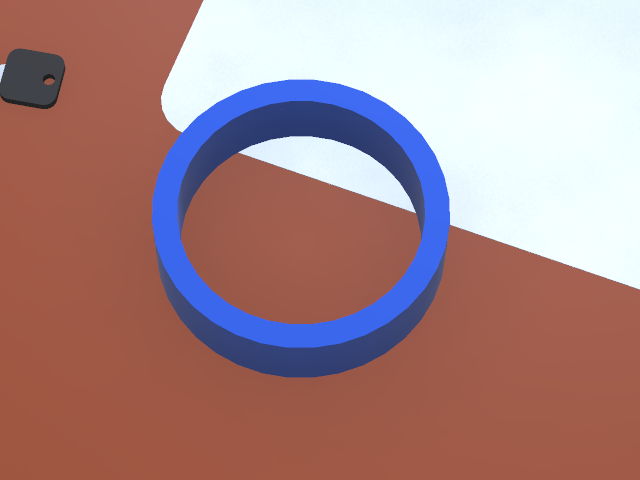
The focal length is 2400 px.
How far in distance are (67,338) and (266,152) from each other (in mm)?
89

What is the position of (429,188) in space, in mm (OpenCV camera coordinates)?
(34, -16, 737)

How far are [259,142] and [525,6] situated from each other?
0.101 metres

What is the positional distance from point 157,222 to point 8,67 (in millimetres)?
86

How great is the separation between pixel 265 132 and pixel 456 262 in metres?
0.074

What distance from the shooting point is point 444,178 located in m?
0.739

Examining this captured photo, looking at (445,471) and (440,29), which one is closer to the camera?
(445,471)

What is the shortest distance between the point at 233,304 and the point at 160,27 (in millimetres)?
102

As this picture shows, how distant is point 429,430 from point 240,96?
0.120m

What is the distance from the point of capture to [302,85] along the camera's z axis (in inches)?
29.60

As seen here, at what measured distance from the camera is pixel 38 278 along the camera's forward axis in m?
0.750

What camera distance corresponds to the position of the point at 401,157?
749 mm

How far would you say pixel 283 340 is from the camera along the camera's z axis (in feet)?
2.347

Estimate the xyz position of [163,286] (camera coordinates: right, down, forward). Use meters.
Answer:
(-0.049, 0.015, 0.748)

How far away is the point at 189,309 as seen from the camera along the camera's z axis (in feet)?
2.381

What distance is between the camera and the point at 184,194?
0.748 meters

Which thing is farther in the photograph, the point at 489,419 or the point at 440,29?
the point at 440,29

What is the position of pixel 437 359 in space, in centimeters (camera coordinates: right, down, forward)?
(3.6, 3.7, 73.9)

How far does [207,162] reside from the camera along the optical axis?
757 millimetres

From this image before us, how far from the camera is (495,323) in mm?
745
